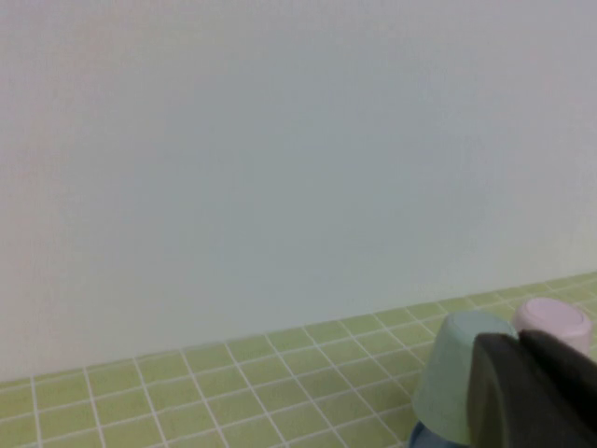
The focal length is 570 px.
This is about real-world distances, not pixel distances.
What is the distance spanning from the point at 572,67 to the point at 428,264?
0.300m

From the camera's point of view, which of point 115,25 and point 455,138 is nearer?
point 115,25

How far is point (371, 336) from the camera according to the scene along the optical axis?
0.699 m

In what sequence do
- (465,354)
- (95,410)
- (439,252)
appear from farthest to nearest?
1. (439,252)
2. (95,410)
3. (465,354)

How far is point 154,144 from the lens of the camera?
543 millimetres

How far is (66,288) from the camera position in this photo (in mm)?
569

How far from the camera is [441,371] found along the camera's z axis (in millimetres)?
439

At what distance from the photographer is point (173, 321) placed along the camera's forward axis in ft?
2.078

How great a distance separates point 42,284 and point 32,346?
74 mm

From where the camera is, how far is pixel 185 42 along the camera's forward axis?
51.7 cm

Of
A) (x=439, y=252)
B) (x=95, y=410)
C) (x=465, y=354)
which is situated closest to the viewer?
(x=465, y=354)

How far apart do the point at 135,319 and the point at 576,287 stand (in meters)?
0.632

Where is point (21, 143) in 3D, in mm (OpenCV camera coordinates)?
(-241, -76, 498)

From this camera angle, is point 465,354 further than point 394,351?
No

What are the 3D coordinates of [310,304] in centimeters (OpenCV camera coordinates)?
(1.3, 9.2, 70.0)

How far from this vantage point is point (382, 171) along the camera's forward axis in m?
0.660

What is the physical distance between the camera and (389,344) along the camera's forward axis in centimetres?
68.4

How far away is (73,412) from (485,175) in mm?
546

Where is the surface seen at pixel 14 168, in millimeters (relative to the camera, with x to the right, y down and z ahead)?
(-251, -55, 503)

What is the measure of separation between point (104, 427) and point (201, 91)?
1.089 feet

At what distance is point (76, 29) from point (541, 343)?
478 mm

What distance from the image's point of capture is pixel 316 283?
690 millimetres
